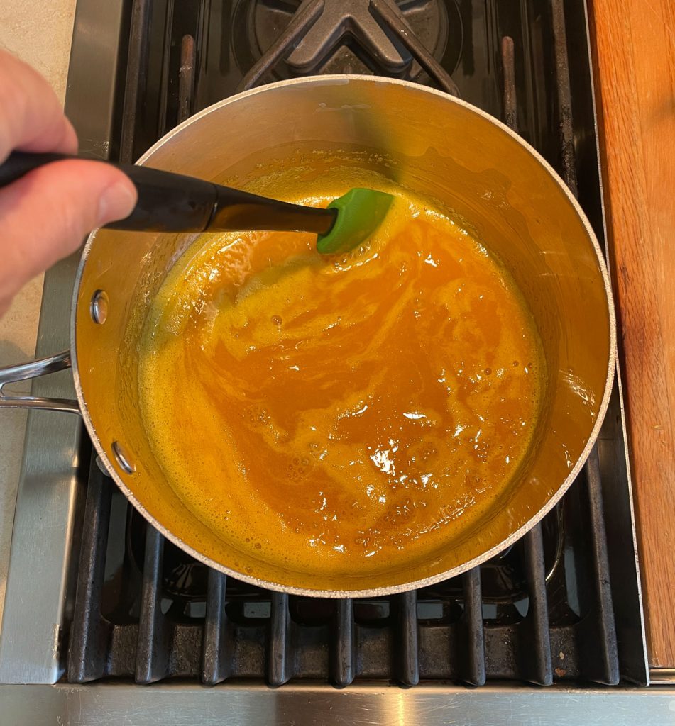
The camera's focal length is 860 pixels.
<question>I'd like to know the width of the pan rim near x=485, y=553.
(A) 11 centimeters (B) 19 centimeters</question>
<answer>B</answer>
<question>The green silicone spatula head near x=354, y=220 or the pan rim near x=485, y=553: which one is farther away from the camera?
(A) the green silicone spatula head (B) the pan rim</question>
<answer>A</answer>
